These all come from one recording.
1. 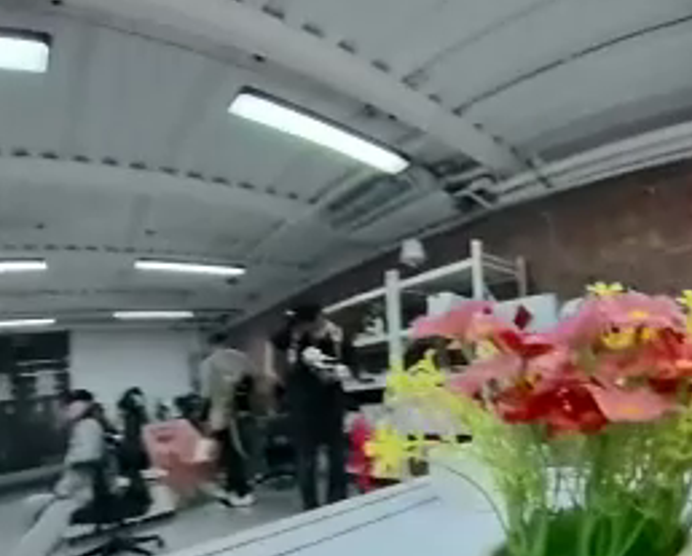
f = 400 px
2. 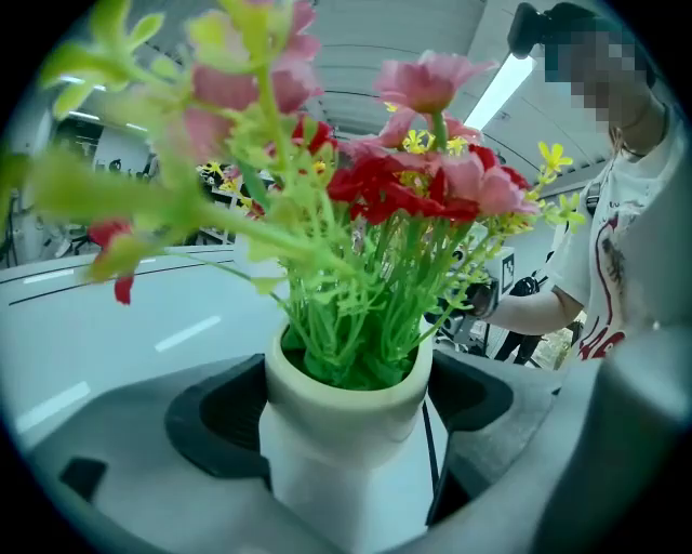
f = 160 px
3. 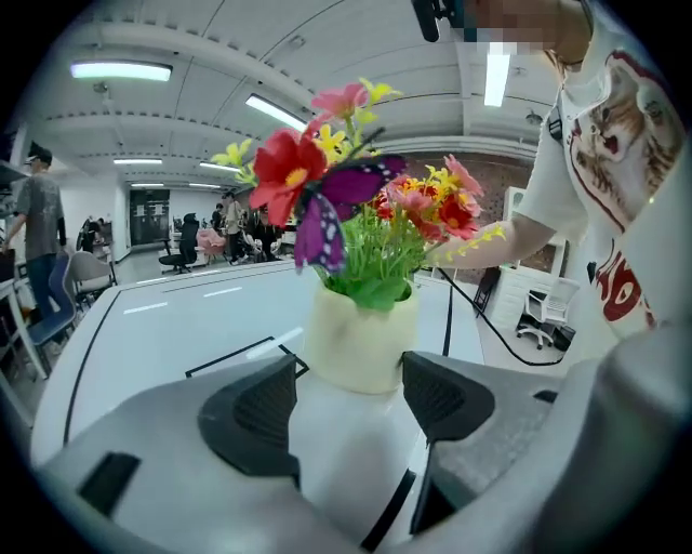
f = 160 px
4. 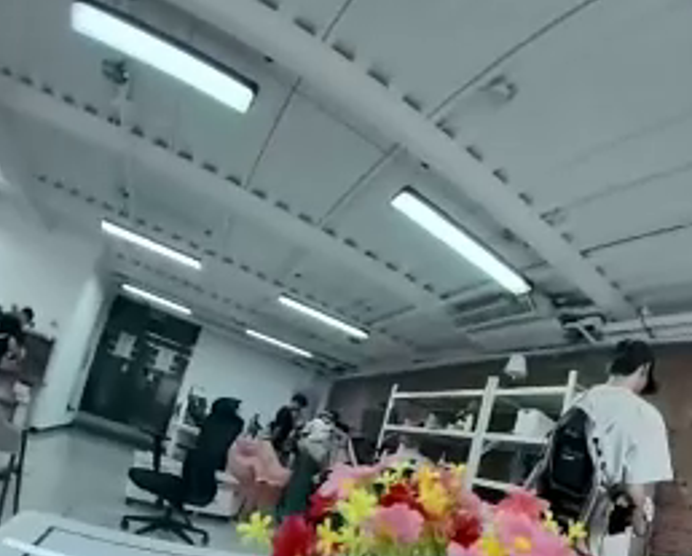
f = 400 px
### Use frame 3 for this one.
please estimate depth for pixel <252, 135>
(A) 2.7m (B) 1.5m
(A) 2.7m

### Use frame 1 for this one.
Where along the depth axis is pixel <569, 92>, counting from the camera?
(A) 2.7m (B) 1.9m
(A) 2.7m

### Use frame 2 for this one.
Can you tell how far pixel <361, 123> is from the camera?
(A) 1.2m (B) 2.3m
(B) 2.3m

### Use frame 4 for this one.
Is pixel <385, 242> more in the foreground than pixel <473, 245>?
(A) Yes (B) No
(B) No

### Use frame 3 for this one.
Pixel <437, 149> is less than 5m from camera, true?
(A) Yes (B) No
(A) Yes

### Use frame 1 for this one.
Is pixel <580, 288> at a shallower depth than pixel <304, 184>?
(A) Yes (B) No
(A) Yes

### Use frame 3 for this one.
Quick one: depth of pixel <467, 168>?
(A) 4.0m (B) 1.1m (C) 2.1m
(C) 2.1m

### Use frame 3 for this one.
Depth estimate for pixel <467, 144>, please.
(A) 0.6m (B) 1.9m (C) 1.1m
(B) 1.9m

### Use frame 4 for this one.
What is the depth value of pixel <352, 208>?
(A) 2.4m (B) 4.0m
(B) 4.0m

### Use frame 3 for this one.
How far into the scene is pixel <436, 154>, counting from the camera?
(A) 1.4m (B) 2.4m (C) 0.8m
(B) 2.4m

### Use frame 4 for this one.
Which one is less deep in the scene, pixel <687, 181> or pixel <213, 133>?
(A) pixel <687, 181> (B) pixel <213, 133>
(A) pixel <687, 181>

